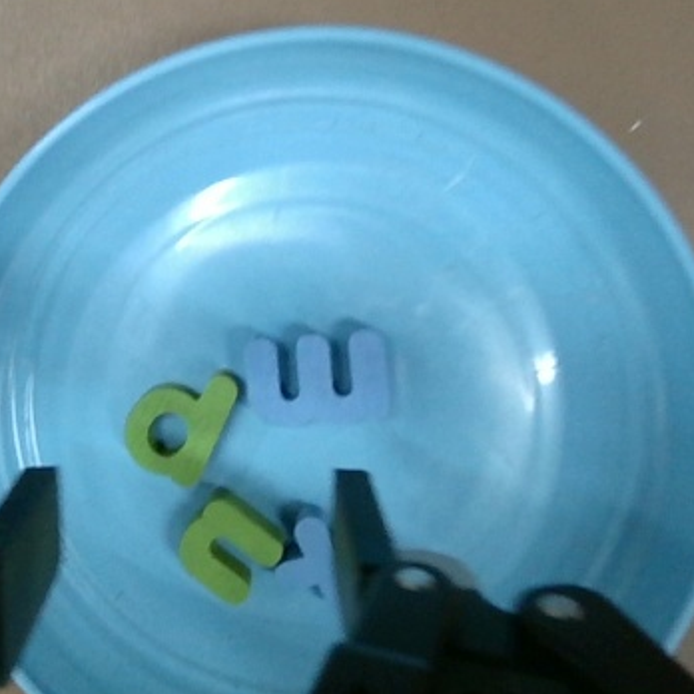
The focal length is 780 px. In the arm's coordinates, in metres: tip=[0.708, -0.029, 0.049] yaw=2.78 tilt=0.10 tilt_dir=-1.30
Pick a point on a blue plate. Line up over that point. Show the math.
Blue plate: pixel (535, 214)
Where the gripper would land: (215, 466)
Offset right in the picture: about 0.085 m
Offset up in the picture: about 0.067 m
Picture right, in the arm's axes = (cos(yaw), sin(yaw)) = (cos(2.78), sin(2.78)) = (-0.935, 0.354)
Picture up, in the arm's axes = (-sin(yaw), cos(yaw)) = (-0.354, -0.935)
Move = offset right * picture right + offset up * picture up = 0.085 * (-0.935, 0.354) + 0.067 * (-0.354, -0.935) = (-0.103, -0.033) m
New position = tip + move = (0.708, -0.029) + (-0.103, -0.033) = (0.605, -0.062) m
Length of the move = sqrt((-0.103)^2 + (-0.033)^2) = 0.108 m
Lined up to begin with (within 0.02 m)? 0.108 >= 0.02, so no
